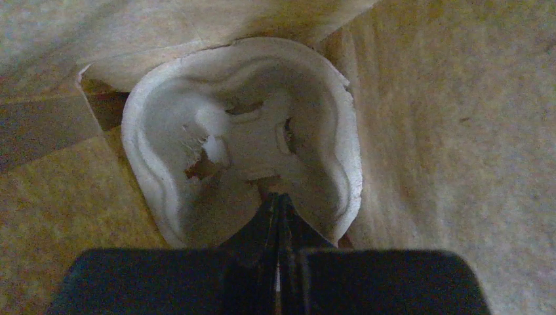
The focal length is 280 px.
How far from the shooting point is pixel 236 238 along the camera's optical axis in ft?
0.28

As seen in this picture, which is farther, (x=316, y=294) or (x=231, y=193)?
(x=231, y=193)

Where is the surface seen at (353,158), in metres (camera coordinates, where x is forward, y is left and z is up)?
(0.145, -0.037, 0.001)

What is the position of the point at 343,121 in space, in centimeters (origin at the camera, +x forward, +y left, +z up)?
(14.3, -3.2, 2.0)

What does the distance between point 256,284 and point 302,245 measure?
0.106 ft

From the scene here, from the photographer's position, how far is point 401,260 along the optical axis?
33mm

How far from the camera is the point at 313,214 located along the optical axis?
155 millimetres

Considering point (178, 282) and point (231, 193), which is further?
point (231, 193)

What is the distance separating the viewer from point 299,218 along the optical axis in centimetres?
10.4

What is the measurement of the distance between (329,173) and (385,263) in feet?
0.38

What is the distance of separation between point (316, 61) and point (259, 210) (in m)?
0.07

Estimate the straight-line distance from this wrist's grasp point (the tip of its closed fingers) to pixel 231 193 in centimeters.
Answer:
3.0

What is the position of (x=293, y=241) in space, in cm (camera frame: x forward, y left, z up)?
(8.2, -0.4, -2.3)

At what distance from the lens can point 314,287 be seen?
0.101 ft

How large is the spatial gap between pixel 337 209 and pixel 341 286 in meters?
0.12

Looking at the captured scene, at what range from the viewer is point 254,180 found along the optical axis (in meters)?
0.17

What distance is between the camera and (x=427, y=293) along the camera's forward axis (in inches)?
1.19

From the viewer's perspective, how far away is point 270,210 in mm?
111

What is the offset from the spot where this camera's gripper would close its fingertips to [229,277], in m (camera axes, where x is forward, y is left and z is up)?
(-0.117, 0.005, 0.005)

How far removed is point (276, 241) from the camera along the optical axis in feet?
0.27

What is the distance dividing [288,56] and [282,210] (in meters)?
0.07
